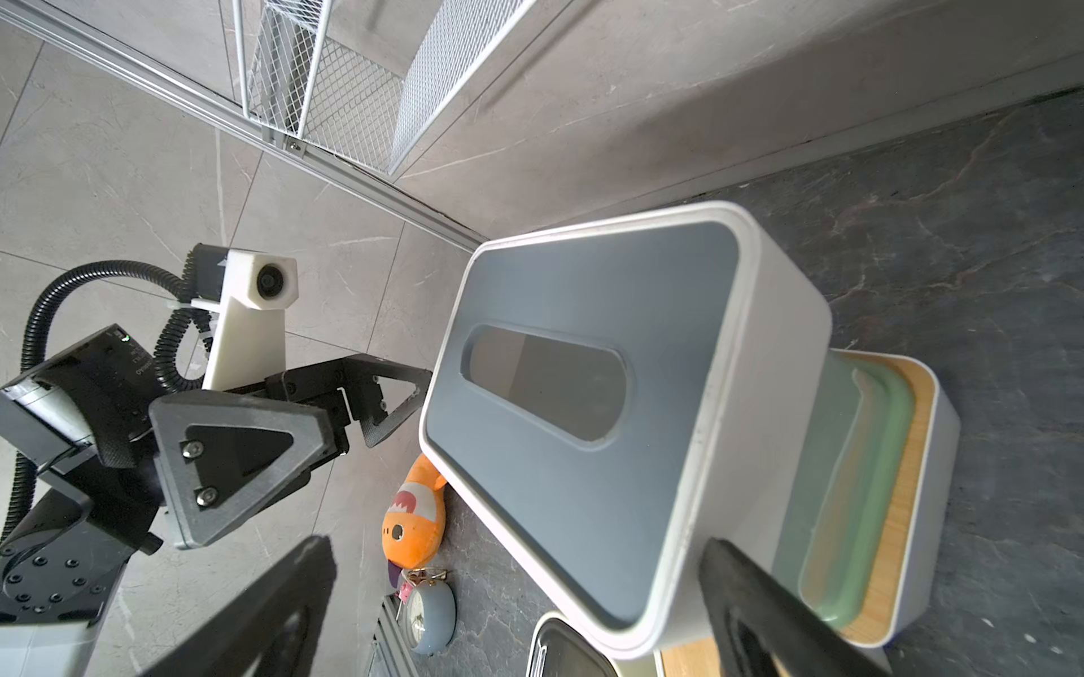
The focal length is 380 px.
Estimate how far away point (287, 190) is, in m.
0.66
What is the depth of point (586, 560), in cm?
11.4
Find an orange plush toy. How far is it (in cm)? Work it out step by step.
Position in the image: (412, 534)
Edges: (393, 500), (443, 528)
Size in the image = √((443 - 393)² + (528 - 500)²) = 57 px
Physical size ≈ 9.6 cm
Distance from the camera = focal length × physical size / size in the image = 380 × 9.6 / 57 = 64.0 cm
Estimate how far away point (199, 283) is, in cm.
21.4
